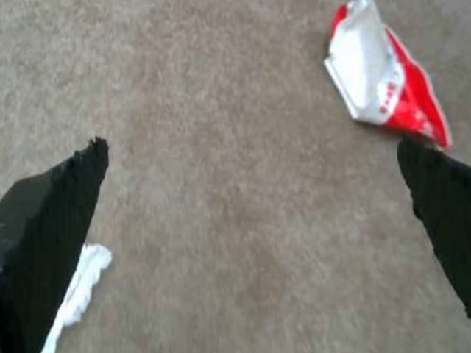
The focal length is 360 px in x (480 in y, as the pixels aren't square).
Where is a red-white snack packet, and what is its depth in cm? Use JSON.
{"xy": [384, 76], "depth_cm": 36.1}
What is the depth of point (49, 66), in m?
0.366
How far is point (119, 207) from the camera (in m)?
0.312
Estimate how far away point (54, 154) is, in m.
0.325
